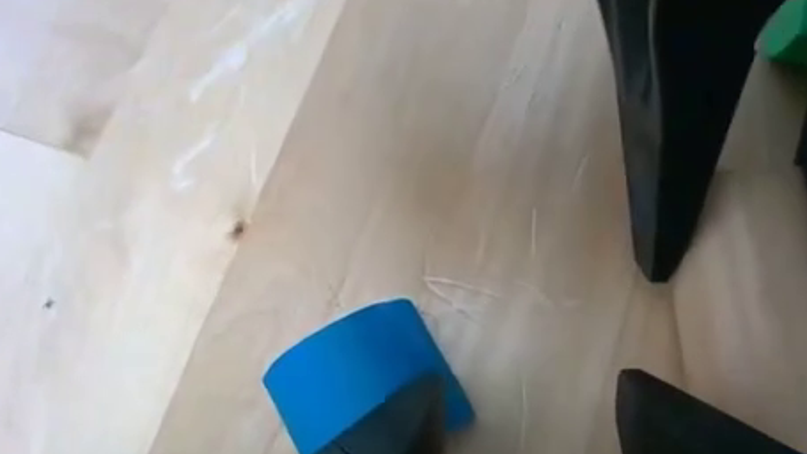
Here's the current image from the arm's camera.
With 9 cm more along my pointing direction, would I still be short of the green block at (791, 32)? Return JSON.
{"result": false}

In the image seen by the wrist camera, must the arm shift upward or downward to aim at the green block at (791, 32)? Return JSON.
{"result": "up"}

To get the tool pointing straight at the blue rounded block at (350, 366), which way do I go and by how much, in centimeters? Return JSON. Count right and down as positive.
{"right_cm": -3.4, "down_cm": -0.5}

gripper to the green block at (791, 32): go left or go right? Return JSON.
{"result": "right"}

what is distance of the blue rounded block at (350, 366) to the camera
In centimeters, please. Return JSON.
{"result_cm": 11.2}

